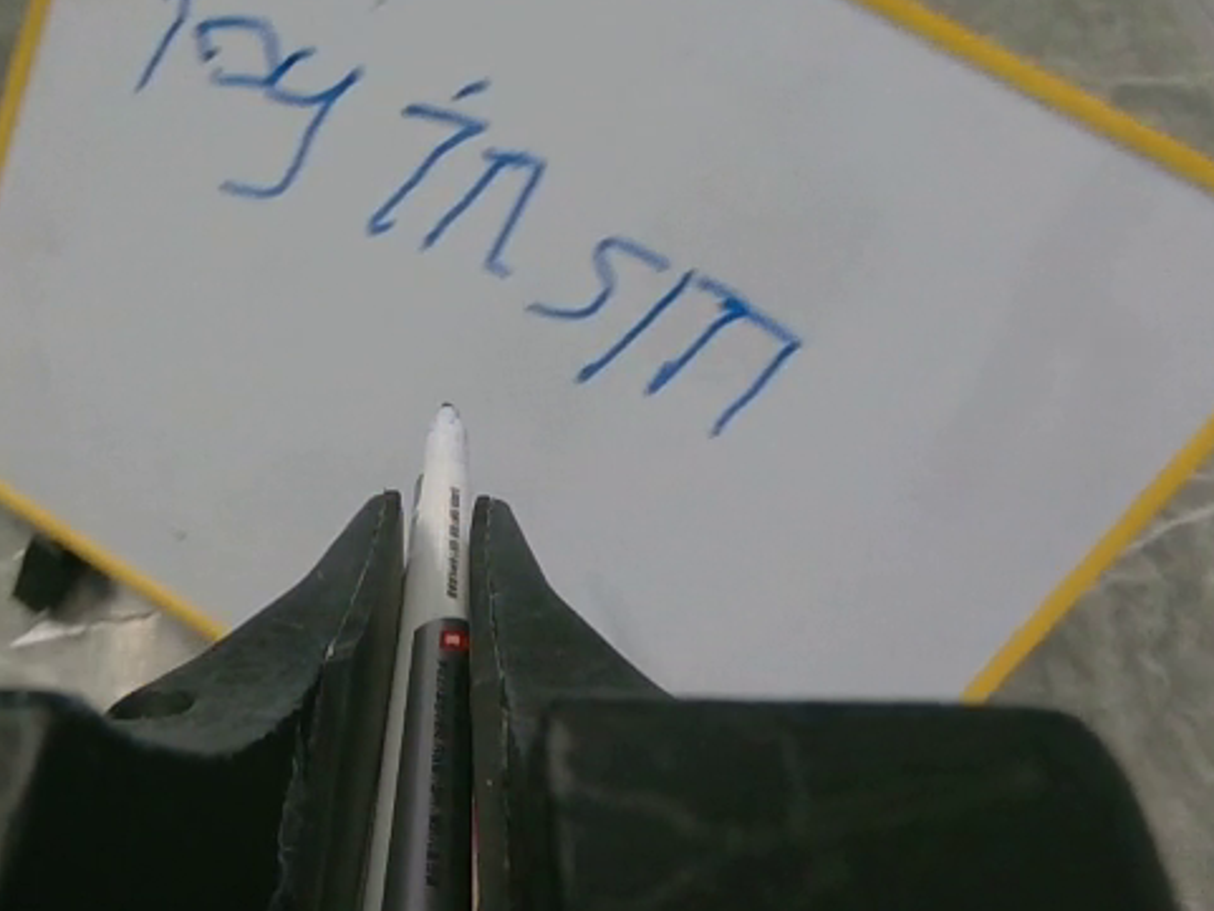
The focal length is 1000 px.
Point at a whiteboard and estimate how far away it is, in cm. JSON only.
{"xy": [834, 331], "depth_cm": 26.7}
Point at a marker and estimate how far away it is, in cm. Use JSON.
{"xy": [417, 874], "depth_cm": 8.9}
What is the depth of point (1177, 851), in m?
0.360
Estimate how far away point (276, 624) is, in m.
0.099
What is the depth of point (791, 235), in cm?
26.4
